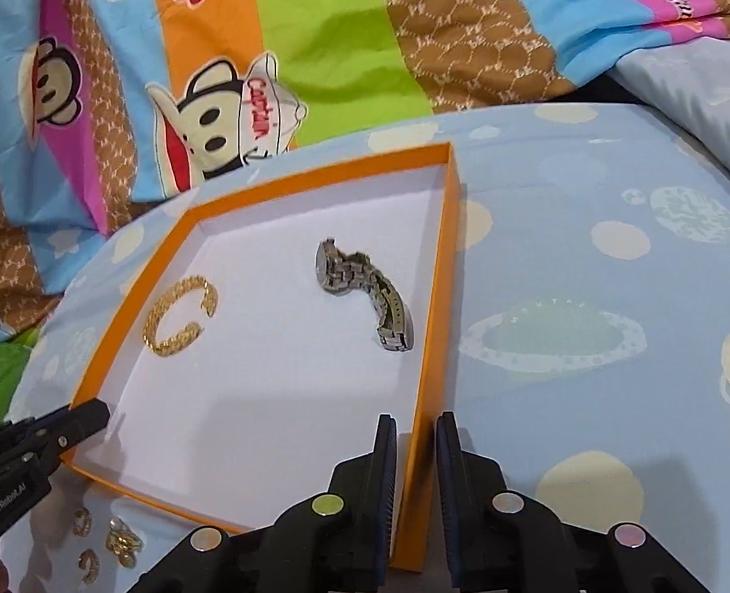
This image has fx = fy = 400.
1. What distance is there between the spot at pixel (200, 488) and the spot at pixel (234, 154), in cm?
It's about 38.0 cm.
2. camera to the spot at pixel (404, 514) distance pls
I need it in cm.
That's 9.5 cm.
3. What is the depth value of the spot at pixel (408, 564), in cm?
Around 9.4 cm.
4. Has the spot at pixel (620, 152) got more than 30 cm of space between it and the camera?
no
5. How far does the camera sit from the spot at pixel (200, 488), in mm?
The spot at pixel (200, 488) sits about 149 mm away.
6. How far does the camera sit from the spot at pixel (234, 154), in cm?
Maybe 42.6 cm.
